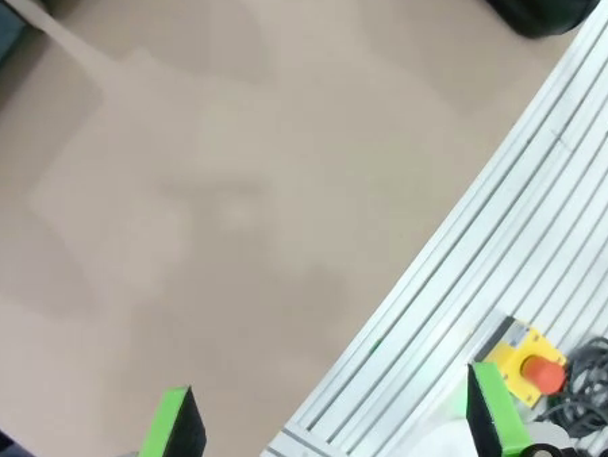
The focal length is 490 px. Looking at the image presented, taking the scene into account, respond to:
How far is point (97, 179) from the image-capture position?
354 mm

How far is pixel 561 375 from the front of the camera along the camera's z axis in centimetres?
46.5

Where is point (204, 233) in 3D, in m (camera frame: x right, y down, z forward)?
(-0.076, 0.003, 0.369)

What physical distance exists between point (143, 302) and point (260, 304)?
0.300 feet

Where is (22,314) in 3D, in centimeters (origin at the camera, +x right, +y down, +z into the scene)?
(-23.1, 6.7, 35.1)

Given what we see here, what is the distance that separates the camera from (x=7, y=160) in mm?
341

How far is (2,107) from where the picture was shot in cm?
33.6

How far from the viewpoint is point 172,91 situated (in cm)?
35.7

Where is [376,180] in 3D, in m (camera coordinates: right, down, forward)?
(0.057, -0.038, 0.385)

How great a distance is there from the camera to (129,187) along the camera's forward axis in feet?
1.174

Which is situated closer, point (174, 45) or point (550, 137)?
point (174, 45)

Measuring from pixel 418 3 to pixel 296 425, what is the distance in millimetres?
458

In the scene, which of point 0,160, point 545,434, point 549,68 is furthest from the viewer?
point 545,434

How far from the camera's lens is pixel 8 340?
13.79 inches

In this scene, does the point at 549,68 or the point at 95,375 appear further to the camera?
the point at 549,68

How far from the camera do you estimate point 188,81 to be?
0.358m

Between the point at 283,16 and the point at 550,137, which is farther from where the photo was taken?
the point at 550,137

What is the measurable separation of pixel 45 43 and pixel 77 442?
0.331 meters

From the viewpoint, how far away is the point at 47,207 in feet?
1.145

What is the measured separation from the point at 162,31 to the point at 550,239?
497mm

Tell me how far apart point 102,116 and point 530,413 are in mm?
584

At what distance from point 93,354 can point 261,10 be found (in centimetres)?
30.4

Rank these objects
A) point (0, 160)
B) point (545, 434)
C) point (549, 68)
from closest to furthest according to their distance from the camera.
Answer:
1. point (0, 160)
2. point (549, 68)
3. point (545, 434)
